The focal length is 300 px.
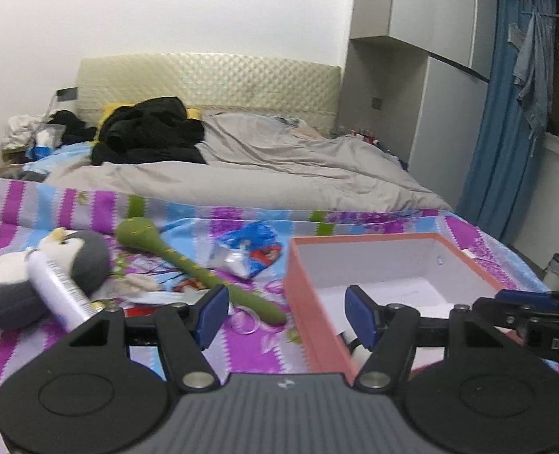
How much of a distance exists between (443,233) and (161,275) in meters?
0.785

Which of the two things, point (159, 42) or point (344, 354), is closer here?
point (344, 354)

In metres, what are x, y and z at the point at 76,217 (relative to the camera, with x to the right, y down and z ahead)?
(-0.539, -0.023, 0.664)

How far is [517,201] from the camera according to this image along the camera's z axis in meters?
1.826

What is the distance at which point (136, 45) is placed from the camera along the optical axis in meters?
1.650

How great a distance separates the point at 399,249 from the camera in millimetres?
613

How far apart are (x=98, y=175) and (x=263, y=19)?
1738mm

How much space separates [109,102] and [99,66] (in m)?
0.291

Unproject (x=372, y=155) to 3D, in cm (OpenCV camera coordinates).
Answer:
(43.4, -33.4, 132.7)

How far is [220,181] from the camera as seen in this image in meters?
0.828

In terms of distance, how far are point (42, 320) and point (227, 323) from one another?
0.364 meters

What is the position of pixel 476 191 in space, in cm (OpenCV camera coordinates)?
(173.6, -30.8, 221.7)

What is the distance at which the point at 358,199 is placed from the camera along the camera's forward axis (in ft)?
3.053

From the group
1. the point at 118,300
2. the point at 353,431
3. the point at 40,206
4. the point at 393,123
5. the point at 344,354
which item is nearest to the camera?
the point at 353,431

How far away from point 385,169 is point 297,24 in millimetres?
1444

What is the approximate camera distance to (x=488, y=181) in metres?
2.113

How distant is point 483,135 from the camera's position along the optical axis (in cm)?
202.7

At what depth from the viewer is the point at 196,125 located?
1170 millimetres

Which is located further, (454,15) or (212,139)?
(454,15)

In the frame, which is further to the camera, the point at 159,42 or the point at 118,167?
the point at 159,42

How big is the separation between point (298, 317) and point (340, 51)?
7.237 feet

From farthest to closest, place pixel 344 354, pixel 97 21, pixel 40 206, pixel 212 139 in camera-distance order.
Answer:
pixel 97 21, pixel 212 139, pixel 40 206, pixel 344 354

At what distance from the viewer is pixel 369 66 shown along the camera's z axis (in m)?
2.053
